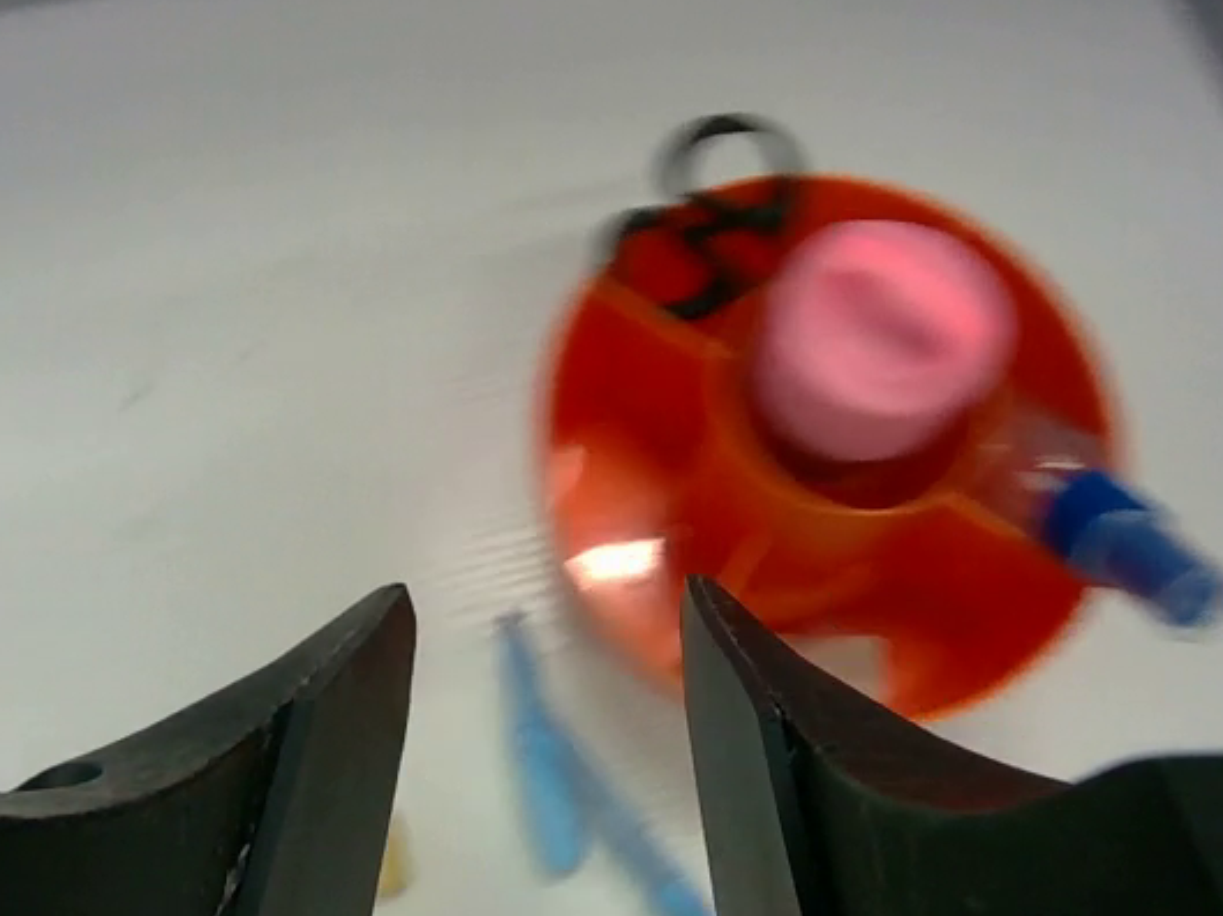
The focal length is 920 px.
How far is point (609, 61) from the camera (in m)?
0.381
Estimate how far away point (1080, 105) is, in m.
0.377
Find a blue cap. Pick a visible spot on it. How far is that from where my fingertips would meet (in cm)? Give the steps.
Where the fingertips would meet: pixel (545, 606), depth ≈ 14.9 cm
Blue cap: pixel (1110, 537), depth ≈ 18.9 cm
Ahead = object depth − fingertip depth = 18.9 − 14.9 = 4.0 cm
Right of the fingertips ≈ 11.7 cm
Down from the fingertips ≈ -0.9 cm
Straight-line distance = √(ahead² + right² + down²) = √(4.0² + 11.7² + (-0.9)²) = 12.4 cm
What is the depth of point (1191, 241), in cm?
35.6
